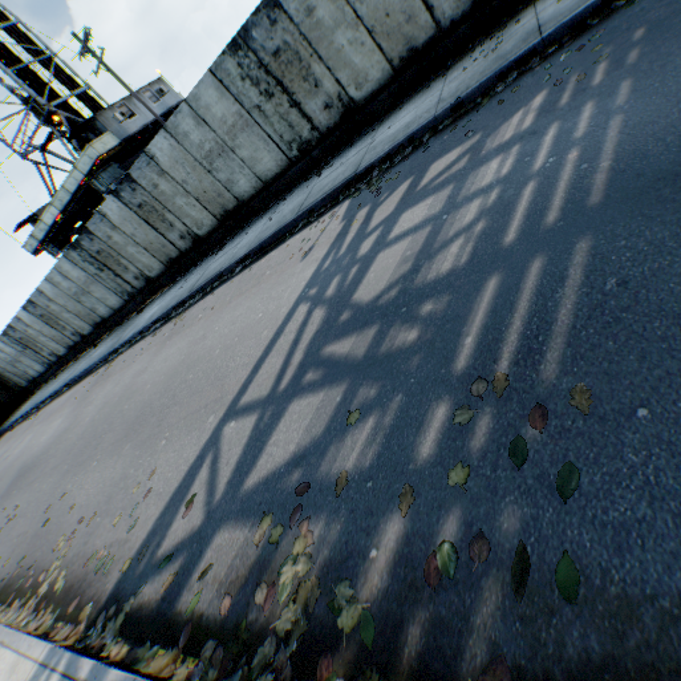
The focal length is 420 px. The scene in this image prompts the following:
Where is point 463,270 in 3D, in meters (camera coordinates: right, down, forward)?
(1.10, -0.63, 3.67)

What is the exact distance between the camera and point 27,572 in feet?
21.6

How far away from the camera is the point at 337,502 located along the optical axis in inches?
117

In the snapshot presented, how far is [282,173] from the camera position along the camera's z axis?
11892 millimetres

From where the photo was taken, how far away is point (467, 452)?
2.45m

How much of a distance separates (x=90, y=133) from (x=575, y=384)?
3084cm

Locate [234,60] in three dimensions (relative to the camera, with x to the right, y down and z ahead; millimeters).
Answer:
(-2515, -6721, 9958)

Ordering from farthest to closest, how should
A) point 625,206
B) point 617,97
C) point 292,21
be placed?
point 292,21
point 617,97
point 625,206

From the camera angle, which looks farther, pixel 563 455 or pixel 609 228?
pixel 609 228

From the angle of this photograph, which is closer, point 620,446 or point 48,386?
point 620,446

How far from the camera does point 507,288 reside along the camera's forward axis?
3.10 m

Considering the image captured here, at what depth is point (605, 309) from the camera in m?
2.37

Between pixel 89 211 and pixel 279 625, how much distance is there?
38.2m

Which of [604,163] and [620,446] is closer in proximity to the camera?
[620,446]

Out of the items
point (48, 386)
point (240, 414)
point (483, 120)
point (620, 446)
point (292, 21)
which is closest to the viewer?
point (620, 446)

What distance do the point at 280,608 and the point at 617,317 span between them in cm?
264

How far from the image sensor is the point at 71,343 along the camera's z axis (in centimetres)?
2281

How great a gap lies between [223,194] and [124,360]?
598 cm

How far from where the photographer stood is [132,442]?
725 centimetres

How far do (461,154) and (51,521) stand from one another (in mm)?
8602

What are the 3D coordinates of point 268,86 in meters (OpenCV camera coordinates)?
(-1.73, -6.24, 10.19)

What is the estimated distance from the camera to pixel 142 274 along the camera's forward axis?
16999 mm

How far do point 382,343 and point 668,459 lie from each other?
2387mm
